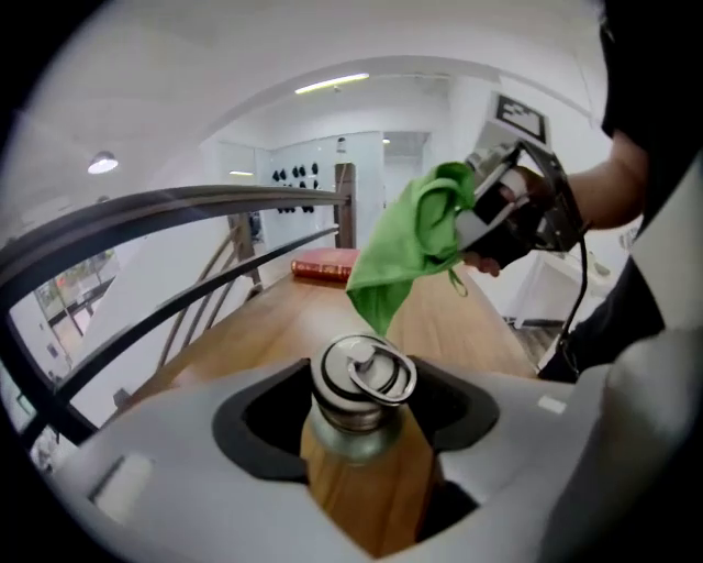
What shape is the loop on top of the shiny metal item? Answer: A round ring
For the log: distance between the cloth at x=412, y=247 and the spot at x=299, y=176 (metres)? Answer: The spot at x=299, y=176 lies at a distance from the cloth at x=412, y=247 of about 3.83m.
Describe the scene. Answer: A fisheye view shows a long wooden surface beside a dark metal railing in a bright, white-walled room. A person on the right holds a device gripping a green cloth, and a red object lies farther along the wood. In the foreground, a shiny metal item with a ring on top sits between the gripper's black-edged jaws.
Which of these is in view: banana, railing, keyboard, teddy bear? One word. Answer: Railing
